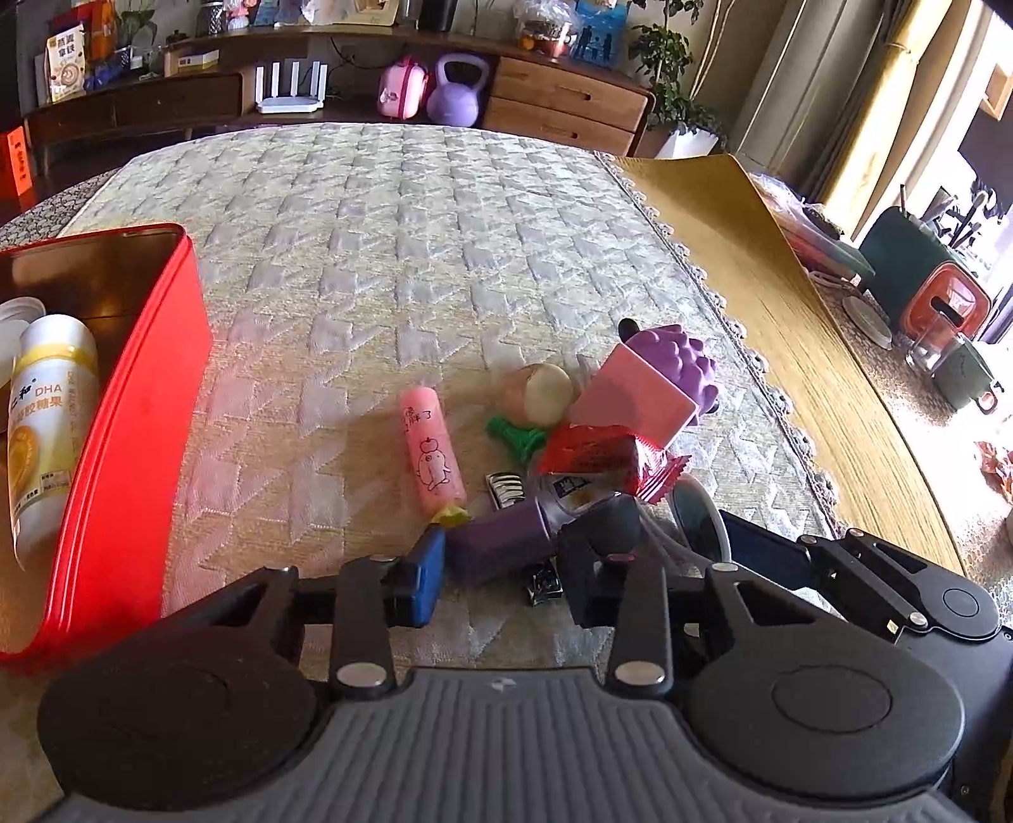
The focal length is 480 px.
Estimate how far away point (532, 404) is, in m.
0.194
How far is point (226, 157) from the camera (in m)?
0.323
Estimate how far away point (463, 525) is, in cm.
15.3
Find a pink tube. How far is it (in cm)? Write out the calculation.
Pixel: (430, 452)
Edge pixels: (409, 461), (452, 449)
Apparent span = √((452 - 409)² + (461 - 449)²) = 45 px
Actual span ≈ 1.7 cm
Depth = focal length × actual span / apparent span = 480 × 1.7 / 45 = 18.1 cm
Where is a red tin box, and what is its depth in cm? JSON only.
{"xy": [132, 284], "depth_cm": 16.8}
